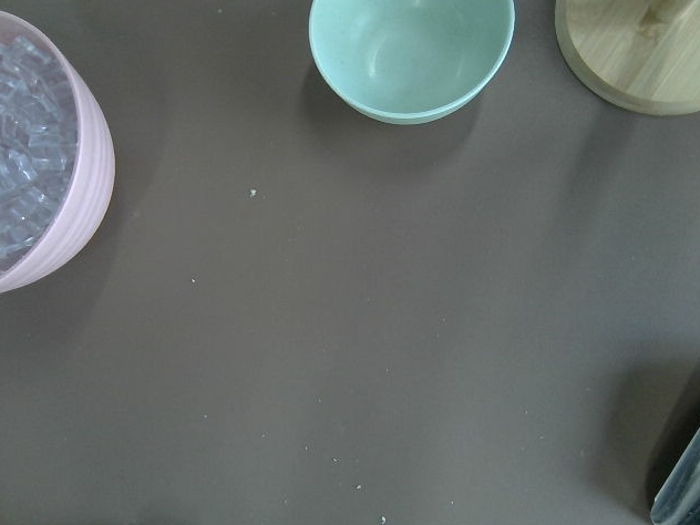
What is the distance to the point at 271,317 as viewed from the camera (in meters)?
0.39

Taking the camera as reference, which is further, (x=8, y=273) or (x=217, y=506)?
(x=217, y=506)

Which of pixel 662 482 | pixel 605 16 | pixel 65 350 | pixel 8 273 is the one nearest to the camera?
pixel 8 273

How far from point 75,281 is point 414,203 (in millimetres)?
276

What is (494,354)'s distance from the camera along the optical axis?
359 millimetres

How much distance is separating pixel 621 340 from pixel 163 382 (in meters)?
0.33

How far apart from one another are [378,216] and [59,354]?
27.4 cm

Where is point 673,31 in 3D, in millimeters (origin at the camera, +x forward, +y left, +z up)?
(355, -227, 162)

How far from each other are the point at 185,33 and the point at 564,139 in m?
0.31

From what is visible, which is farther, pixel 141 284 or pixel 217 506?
pixel 141 284

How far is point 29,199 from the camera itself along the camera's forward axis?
14.35 inches

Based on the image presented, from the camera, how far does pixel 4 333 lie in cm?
41.5

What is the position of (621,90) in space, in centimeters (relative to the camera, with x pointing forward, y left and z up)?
(35.7, -19.0, 12.1)

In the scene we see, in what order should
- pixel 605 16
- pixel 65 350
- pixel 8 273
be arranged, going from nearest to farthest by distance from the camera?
pixel 8 273 < pixel 605 16 < pixel 65 350

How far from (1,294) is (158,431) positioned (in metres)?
0.18

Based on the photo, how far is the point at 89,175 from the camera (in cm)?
32.9

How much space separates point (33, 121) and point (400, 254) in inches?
10.92

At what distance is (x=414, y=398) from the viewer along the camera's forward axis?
36.4cm

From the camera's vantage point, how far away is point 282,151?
1.309 ft

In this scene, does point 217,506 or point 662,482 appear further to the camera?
point 217,506

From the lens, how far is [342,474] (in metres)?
0.36

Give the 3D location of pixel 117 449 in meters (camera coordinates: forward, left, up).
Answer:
(0.390, 0.176, -0.142)

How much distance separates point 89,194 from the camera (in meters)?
0.34
